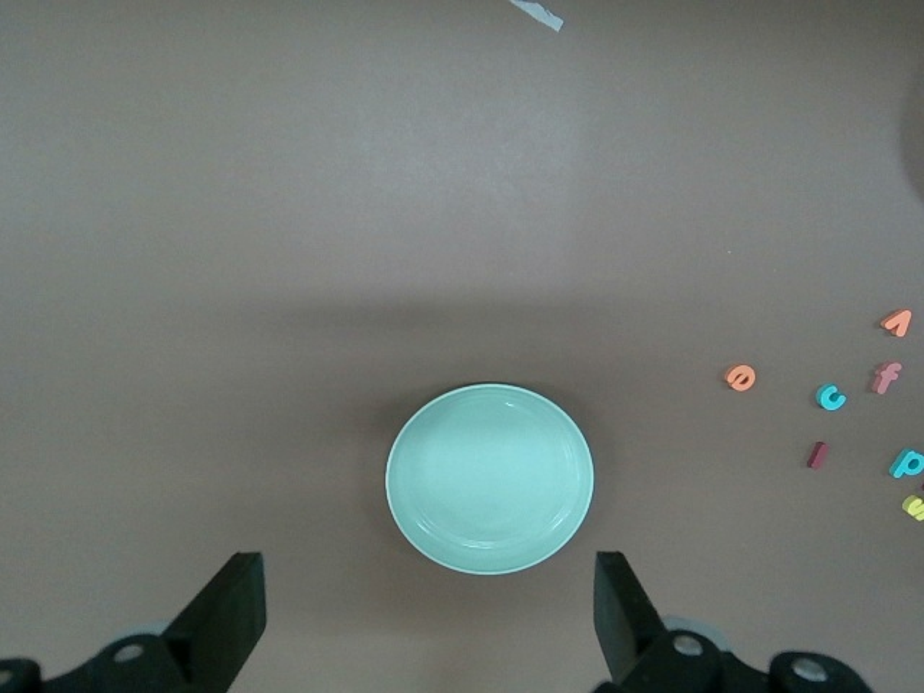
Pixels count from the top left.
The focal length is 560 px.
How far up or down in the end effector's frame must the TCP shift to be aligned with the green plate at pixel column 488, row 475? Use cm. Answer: down by 9.2 cm
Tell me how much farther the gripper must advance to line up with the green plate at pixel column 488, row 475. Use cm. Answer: 38.0 cm
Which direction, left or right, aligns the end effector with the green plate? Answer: right
